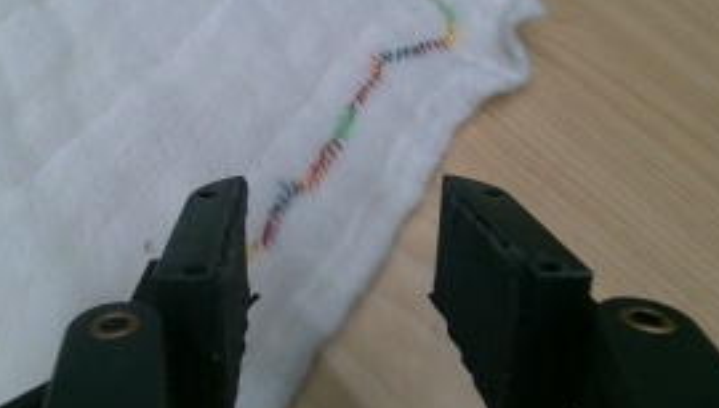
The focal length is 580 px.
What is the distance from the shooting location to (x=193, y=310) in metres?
0.069

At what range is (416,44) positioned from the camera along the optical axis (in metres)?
0.194

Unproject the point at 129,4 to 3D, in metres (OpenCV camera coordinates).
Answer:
(-0.073, -0.064, 0.175)

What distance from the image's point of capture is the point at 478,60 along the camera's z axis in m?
0.196

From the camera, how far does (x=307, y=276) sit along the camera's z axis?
0.148 metres

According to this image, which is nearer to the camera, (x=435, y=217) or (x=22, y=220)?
(x=22, y=220)

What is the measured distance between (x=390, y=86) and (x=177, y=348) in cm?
13.0

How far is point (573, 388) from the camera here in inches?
3.03

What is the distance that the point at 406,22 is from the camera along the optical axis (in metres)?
0.198

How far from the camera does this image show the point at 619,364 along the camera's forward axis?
0.065 meters

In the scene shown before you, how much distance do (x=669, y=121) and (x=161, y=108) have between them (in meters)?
0.162

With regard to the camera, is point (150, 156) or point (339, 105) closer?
point (150, 156)

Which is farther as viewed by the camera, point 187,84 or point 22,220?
point 187,84

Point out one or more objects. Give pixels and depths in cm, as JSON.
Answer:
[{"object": "cloth", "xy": [499, 28], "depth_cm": 20.5}]

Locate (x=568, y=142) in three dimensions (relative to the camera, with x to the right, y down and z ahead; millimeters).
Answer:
(64, -19, 186)

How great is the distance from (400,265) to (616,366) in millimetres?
91

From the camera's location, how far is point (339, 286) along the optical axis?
0.148 metres
